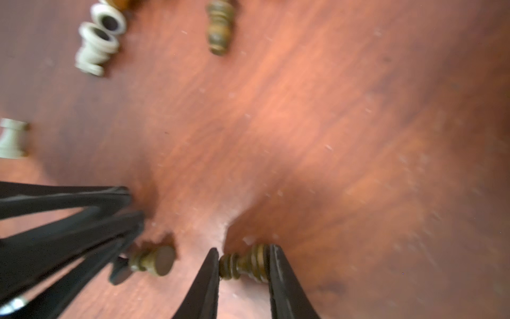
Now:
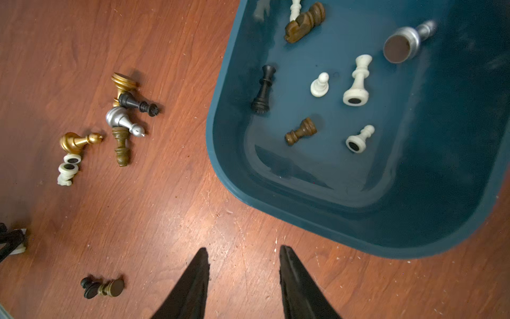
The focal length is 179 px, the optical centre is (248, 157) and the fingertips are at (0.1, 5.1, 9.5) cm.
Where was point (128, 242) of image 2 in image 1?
[197, 208]
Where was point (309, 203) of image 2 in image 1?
out of view
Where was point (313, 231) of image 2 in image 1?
out of view
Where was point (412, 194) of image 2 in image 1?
out of view
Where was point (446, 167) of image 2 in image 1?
out of view
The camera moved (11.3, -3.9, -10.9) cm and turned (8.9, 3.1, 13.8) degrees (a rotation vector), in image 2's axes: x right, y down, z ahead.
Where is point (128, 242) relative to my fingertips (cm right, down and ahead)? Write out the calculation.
Match in image 1: (197, 208)
Lens distortion: small
Corrected for the turn = (197, 208) rotated by (-8.9, -3.1, -13.8) degrees = (201, 254)
Parallax in x = 201 - 128 = 73 px
Pixels from centre = 201 - 248 = -47 px
Depth = (focal length × move right - pixels from centre × move ahead) / parallax = (179 × 11.3 - (-47) × (-10.9)) / 73 = (2022.7 - 512.3) / 73 = 1510.4 / 73 = 20.7 cm
Right of the camera ≈ -13.9 cm
Down from the camera ≈ 9.1 cm
From the fingertips = (right, down, depth) - fingertips = (-13.9, 9.1, 20.7) - (0.1, 5.1, 9.5) = (-14.0, 4.0, 11.2) cm
Would closing now pinch that exact spot? no
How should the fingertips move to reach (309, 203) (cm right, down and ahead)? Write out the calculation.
Match in image 1: out of view, so can't triangulate
Estimated depth ≈ 15.7 cm
Right of the camera ≈ 5.4 cm
Down from the camera ≈ 3.8 cm
From the fingertips = (right, down, depth) - fingertips = (5.4, 3.8, 15.7) - (0.1, 5.1, 9.5) = (5.3, -1.3, 6.2) cm
Would closing now pinch that exact spot? no
